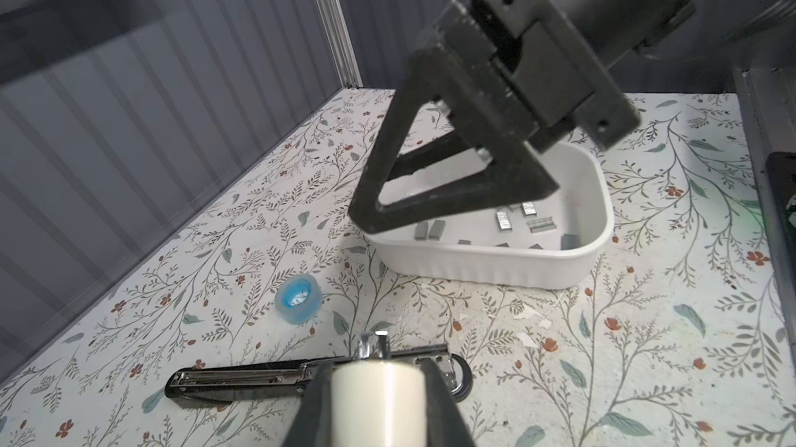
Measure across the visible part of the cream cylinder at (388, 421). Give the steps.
Physical size: about 1.9 cm
Edges: (332, 421), (425, 421)
Size in pixels = 425 - 332 = 93 px
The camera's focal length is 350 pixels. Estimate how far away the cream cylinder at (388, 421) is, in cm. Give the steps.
Distance from the camera = focal length * physical size / size in pixels = 350 * 1.9 / 93 = 7.2 cm
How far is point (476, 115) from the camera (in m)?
0.114
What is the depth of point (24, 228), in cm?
45.5
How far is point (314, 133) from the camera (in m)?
0.724
